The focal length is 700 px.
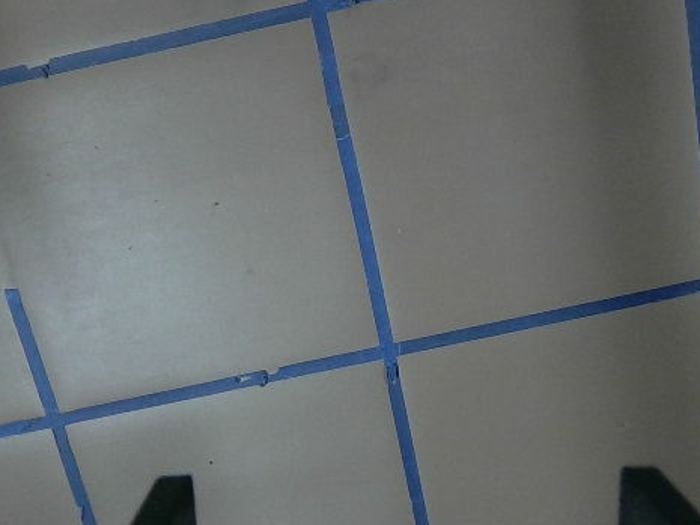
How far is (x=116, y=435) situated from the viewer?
513 millimetres

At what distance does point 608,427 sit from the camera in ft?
1.70

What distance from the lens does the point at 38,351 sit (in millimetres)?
495

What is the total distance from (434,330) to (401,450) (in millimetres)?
97

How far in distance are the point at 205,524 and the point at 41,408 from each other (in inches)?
5.84

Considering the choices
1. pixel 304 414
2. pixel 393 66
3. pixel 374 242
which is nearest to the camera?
pixel 393 66

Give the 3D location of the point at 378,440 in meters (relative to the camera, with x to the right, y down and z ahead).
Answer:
(0.021, 0.130, 0.518)

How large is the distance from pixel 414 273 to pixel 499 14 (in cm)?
18.0

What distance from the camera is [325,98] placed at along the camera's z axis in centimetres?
45.1

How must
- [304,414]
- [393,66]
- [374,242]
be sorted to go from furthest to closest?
[304,414], [374,242], [393,66]

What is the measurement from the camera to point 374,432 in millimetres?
516

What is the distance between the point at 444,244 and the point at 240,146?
153mm

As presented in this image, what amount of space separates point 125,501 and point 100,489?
2.1 cm

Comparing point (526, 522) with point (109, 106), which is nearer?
point (109, 106)

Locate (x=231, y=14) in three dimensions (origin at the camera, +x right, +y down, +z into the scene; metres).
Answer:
(-0.075, -0.157, 0.435)

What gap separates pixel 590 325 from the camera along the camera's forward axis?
496 mm

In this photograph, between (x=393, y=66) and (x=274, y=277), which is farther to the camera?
(x=274, y=277)

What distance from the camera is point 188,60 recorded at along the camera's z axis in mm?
443

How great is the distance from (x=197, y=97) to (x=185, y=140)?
30 millimetres

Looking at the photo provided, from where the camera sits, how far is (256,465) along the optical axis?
52.2 cm

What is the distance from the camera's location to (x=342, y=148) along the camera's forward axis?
0.46 meters

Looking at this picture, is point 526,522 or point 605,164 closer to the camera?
point 605,164

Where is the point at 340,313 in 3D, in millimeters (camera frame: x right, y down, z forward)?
(-6, 36, 491)
